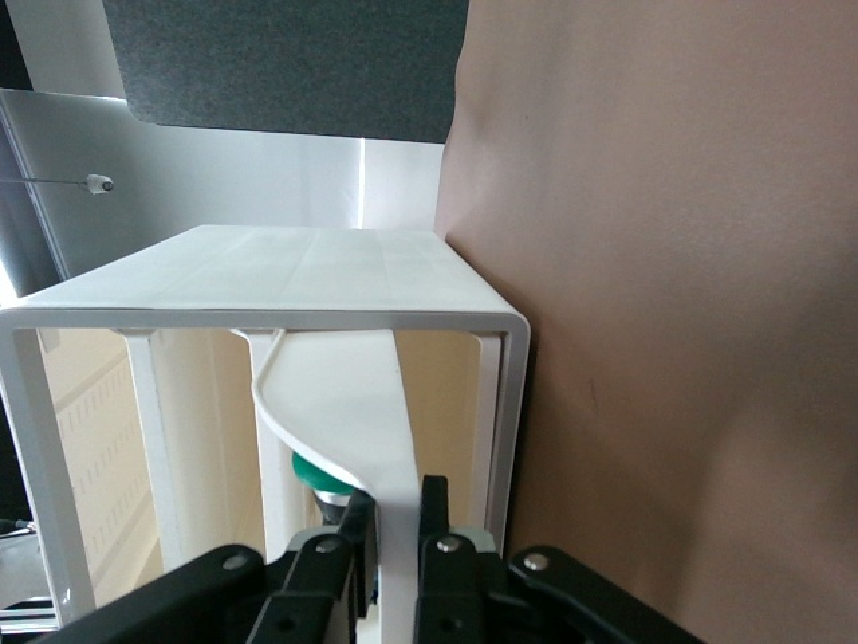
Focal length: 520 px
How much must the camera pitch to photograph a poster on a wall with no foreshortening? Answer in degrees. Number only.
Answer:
8
